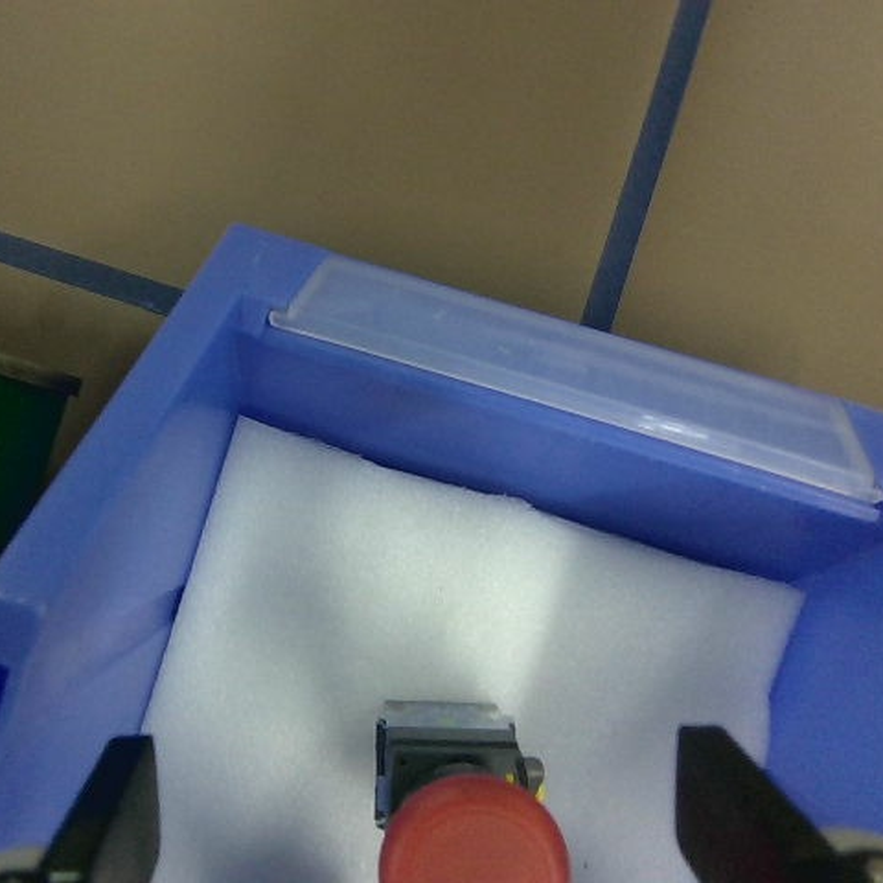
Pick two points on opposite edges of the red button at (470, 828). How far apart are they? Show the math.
Real size ≈ 3.4 cm
Opposite edges: (389, 828), (558, 828)
Size in pixels = 558 − 389 = 169 px
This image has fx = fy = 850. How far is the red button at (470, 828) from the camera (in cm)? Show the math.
Distance from the camera = focal length × real size / size in pixels = 850 × 3.4 / 169 = 17.1 cm
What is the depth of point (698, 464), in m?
0.21
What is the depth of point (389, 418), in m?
0.23
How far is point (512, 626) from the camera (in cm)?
24.4
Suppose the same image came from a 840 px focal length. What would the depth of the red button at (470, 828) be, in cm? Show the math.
Distance from the camera = focal length × real size / size in pixels = 840 × 3.4 / 169 = 16.9 cm
